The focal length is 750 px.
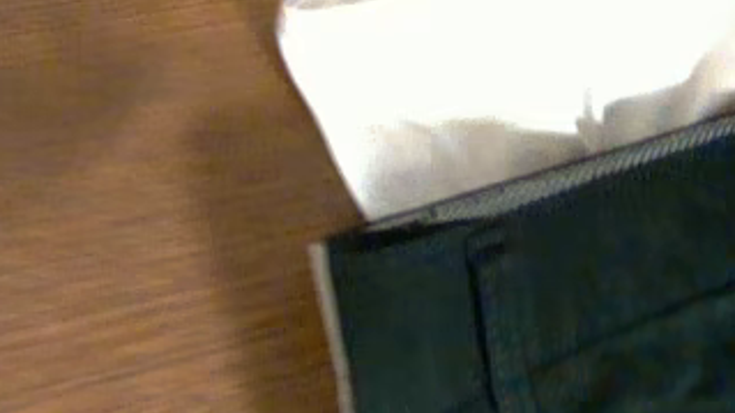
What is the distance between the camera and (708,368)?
0.199 metres

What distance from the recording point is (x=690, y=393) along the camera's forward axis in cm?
19.6

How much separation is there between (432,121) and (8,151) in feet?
0.388

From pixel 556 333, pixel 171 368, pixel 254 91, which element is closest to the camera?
pixel 556 333

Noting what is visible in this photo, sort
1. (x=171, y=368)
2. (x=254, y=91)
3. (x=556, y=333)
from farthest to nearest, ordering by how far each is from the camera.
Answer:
(x=254, y=91) > (x=171, y=368) > (x=556, y=333)

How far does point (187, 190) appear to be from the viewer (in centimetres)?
22.3

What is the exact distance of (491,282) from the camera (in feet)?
0.613

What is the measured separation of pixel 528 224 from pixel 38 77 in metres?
0.144

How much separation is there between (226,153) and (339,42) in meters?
0.049

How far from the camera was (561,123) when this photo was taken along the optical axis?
0.226 m

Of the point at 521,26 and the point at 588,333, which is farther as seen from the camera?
the point at 521,26

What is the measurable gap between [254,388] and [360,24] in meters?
0.107

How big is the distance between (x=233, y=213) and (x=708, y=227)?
13.7cm

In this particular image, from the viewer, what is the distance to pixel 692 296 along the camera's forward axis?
201 mm

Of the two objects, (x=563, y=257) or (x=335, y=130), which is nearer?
(x=563, y=257)

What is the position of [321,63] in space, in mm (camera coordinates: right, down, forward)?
(-12, -40, 215)

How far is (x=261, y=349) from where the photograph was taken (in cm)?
21.8

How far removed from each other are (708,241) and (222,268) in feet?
0.457

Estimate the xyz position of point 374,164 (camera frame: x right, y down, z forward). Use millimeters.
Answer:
(3, -12, 228)

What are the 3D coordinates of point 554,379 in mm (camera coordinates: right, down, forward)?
(48, 44, 188)

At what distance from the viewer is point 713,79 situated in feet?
0.775

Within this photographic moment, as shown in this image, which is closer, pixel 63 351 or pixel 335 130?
pixel 63 351

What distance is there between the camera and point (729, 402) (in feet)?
0.649
